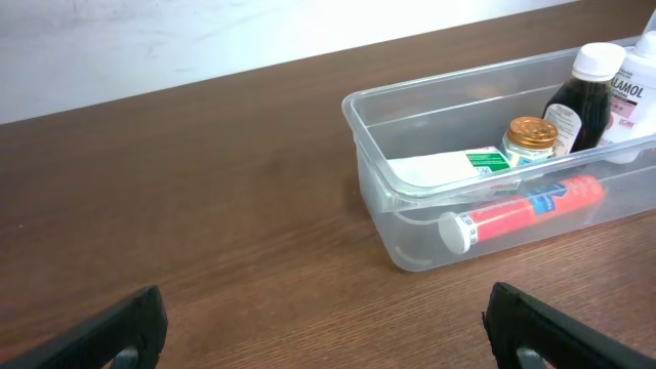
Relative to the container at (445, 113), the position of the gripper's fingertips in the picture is lower.
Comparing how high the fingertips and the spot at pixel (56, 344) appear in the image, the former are higher.
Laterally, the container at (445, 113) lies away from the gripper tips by 10.2 centimeters right.
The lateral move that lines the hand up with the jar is 17.7 centimeters right.
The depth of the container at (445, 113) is 29.3 centimeters.
